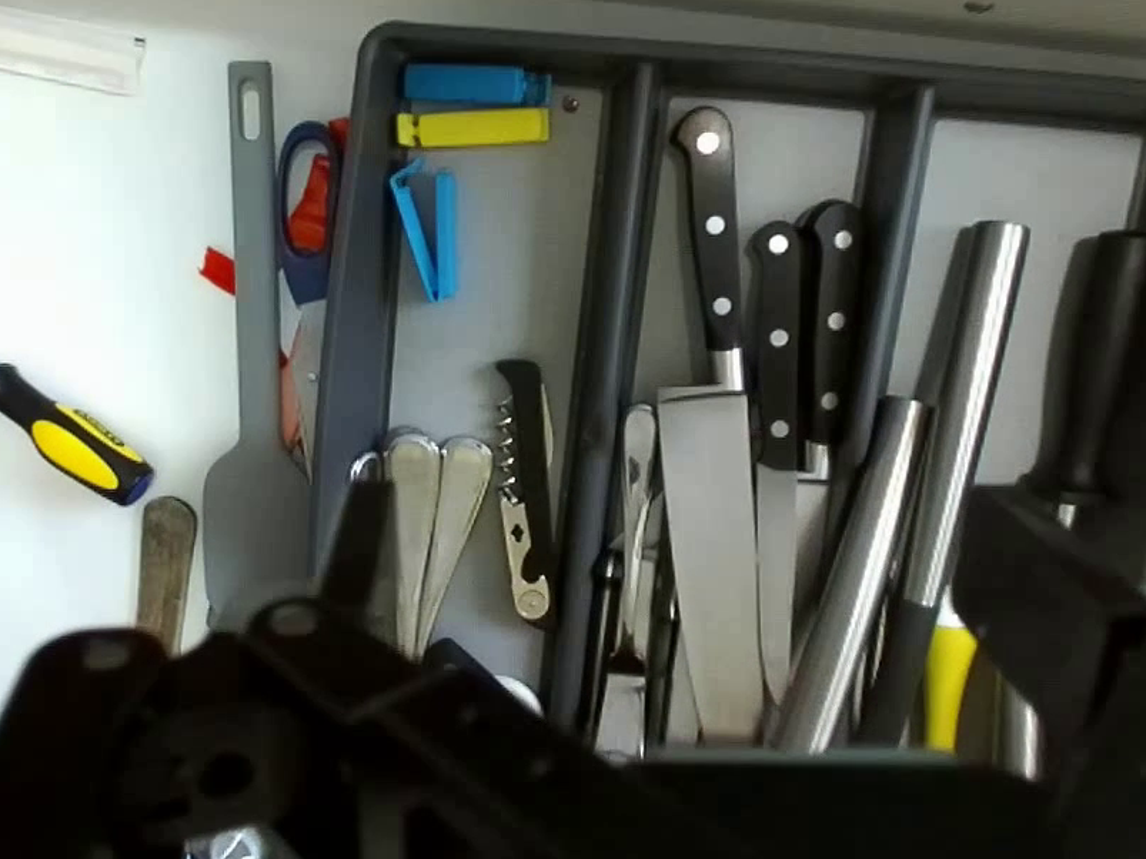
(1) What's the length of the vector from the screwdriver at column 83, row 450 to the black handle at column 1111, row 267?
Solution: approx. 45.2 centimetres
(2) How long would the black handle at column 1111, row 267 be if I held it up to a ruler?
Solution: approx. 11.1 centimetres
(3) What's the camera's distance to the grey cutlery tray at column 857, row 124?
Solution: approx. 43.2 centimetres
